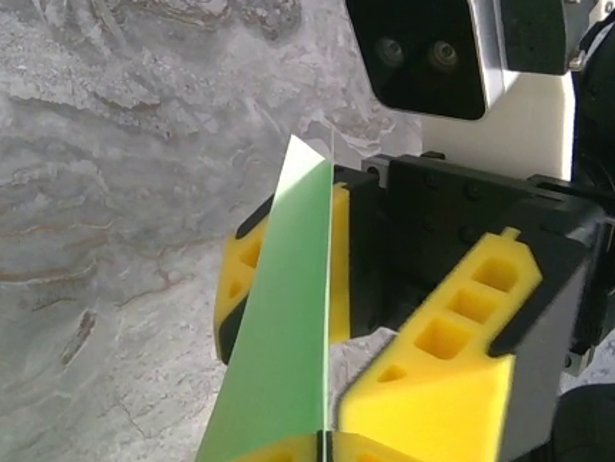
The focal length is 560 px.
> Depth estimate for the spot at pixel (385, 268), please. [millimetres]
206 mm
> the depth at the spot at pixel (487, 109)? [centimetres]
15.7 cm
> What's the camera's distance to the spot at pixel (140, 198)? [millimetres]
264 mm
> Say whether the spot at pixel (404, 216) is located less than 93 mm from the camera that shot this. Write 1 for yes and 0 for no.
0
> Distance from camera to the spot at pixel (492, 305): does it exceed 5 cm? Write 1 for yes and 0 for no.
1
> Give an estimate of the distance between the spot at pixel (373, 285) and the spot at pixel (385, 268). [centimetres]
0.9 cm
